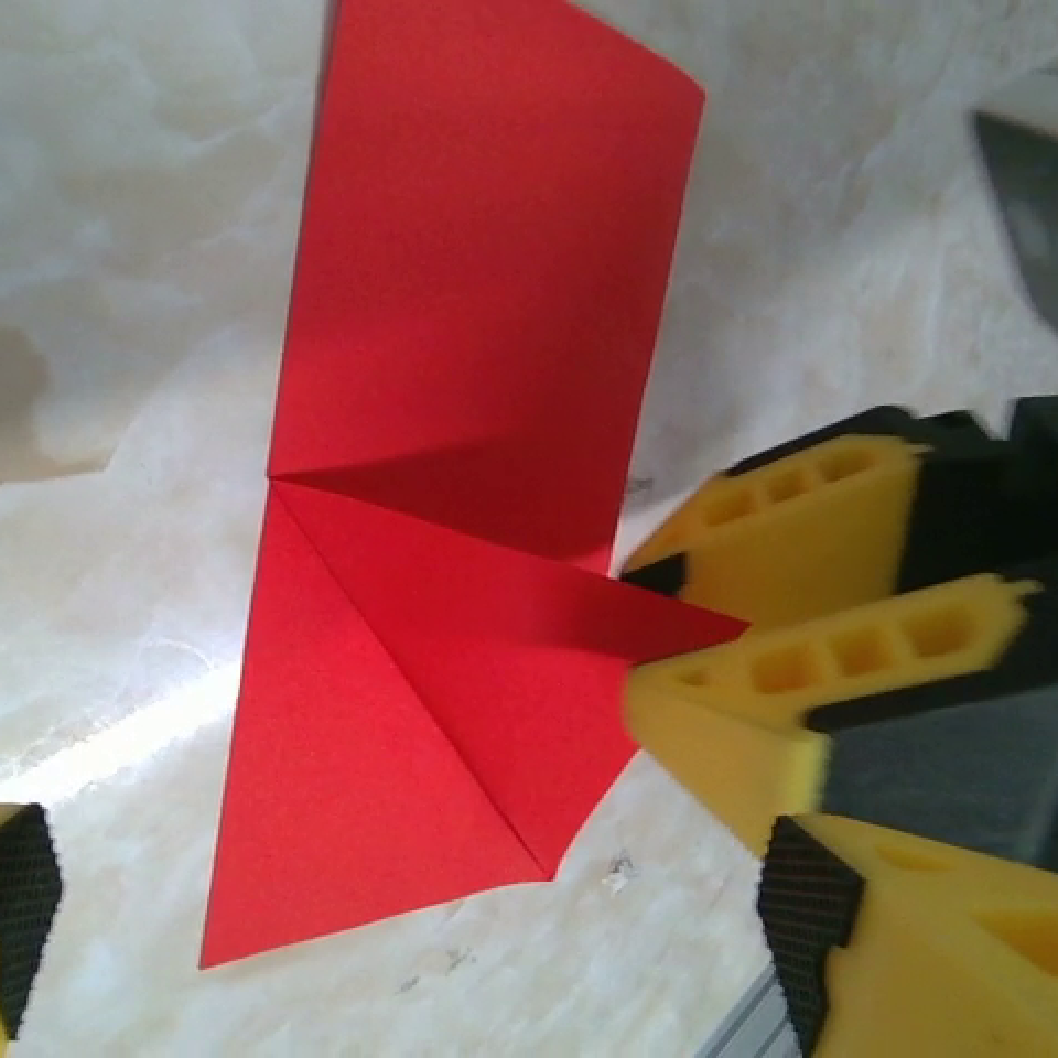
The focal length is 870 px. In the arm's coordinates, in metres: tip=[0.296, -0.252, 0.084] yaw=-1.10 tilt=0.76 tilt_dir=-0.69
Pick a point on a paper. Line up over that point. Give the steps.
Paper: pixel (444, 644)
Spot straight below the gripper: (135, 682)
Offset right in the picture ≈ 0.062 m
Offset up in the picture ≈ -0.004 m
Picture right, in the arm's axes = (cos(yaw), sin(yaw)) = (cos(-1.10), sin(-1.10)) = (0.454, -0.891)
Picture up, in the arm's axes = (-sin(yaw), cos(yaw)) = (0.891, 0.454)
Move = offset right × picture right + offset up × picture up = 0.062 × (0.454, -0.891) + (-0.004) × (0.891, 0.454) = (0.025, -0.057) m
Target = tip + move = (0.296, -0.252) + (0.025, -0.057) = (0.321, -0.309) m
Length of the move = √(0.025² + (-0.057)²) = 0.062 m
Lined up before the move (within 0.02 m)? 0.062 ≥ 0.02, so no
